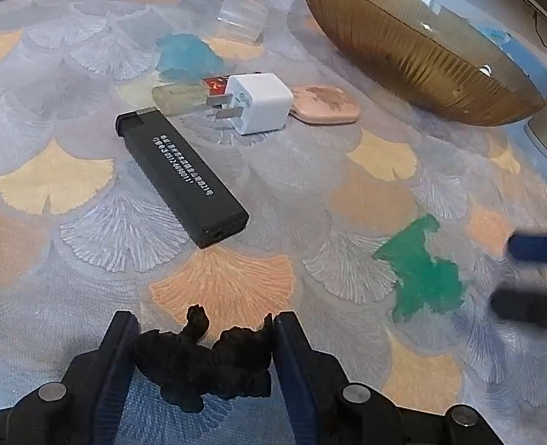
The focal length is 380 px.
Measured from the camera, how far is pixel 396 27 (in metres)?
0.21

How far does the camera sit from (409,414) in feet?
0.26

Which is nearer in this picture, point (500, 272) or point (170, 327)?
point (170, 327)

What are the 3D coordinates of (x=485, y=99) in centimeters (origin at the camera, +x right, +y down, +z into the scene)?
(15.8, -8.6, 23.1)

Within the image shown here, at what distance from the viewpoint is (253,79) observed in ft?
0.65

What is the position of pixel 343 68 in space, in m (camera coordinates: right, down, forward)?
(0.064, -0.131, 0.301)

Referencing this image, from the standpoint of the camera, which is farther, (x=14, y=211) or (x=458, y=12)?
(x=458, y=12)

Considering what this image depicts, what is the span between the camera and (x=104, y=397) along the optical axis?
7.3 centimetres

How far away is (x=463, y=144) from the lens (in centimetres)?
29.4

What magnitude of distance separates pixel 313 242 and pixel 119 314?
9.4 centimetres

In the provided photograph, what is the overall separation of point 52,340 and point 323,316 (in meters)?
0.10

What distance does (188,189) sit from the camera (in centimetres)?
15.4

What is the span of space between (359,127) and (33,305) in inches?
8.63

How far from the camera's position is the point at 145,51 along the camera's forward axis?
0.22 meters

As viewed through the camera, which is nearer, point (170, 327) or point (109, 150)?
point (170, 327)

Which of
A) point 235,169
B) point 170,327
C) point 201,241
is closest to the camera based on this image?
point 170,327

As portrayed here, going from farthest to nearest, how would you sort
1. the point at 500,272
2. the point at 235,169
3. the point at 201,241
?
the point at 500,272
the point at 235,169
the point at 201,241

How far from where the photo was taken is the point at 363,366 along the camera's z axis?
140mm

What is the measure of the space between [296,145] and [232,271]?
9.5cm

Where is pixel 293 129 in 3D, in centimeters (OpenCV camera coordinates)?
(1.3, -5.6, 22.3)

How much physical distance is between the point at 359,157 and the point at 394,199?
34 mm

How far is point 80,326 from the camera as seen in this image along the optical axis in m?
0.11

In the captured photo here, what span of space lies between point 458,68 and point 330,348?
0.20 meters
